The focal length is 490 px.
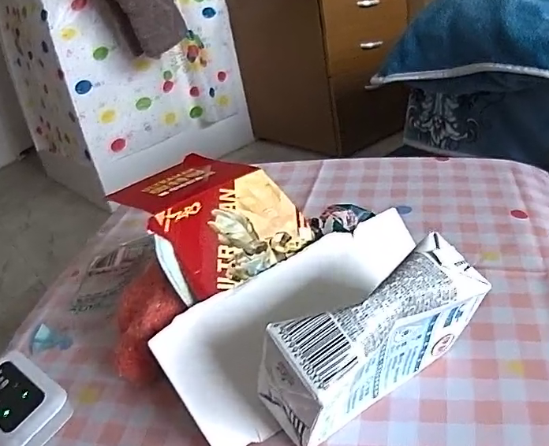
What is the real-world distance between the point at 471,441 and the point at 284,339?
106 mm

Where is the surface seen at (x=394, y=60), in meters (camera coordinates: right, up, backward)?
(0.139, 0.207, -0.567)

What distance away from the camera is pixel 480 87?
519 millimetres

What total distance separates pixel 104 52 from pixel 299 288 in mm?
1363

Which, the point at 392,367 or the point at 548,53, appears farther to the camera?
the point at 548,53

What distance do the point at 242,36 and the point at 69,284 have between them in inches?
55.58

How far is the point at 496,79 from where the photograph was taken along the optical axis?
1.608 feet

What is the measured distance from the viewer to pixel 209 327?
9.35 inches

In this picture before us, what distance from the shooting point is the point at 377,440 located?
209mm

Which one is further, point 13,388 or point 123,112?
point 123,112

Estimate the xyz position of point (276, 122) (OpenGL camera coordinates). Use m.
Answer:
(0.002, 0.358, -1.701)

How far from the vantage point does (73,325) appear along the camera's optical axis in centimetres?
34.2

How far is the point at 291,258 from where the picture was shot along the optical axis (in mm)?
270

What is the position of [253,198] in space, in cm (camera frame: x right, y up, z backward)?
(-1.2, 1.5, -29.1)

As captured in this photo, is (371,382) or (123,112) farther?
(123,112)

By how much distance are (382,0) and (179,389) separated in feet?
4.88

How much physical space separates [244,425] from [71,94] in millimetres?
1382

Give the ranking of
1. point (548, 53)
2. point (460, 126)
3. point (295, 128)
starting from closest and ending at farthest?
point (548, 53)
point (460, 126)
point (295, 128)

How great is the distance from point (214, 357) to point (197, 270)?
0.05 meters

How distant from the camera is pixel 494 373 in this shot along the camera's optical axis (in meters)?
0.23

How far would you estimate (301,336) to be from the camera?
17.9 cm

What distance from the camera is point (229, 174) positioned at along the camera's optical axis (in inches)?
12.02

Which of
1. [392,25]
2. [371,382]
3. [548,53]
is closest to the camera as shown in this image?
[371,382]
